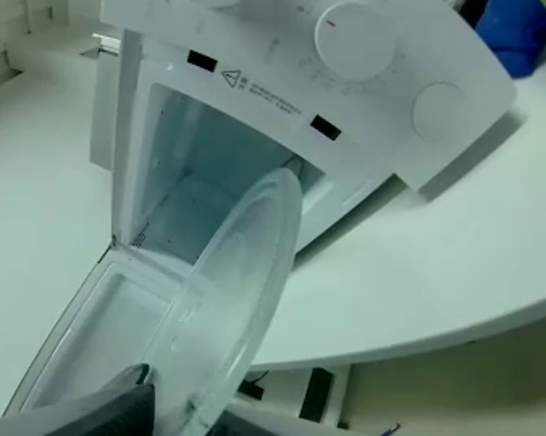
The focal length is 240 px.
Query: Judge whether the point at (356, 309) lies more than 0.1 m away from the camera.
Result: yep
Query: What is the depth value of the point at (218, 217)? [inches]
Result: 21 in from the camera.
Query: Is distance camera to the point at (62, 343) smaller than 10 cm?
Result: nope
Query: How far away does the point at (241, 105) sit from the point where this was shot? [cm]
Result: The camera is 20 cm from the point at (241, 105).
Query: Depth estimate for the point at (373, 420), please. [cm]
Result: It's 74 cm away.
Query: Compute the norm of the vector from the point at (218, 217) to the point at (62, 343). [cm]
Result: ~39 cm
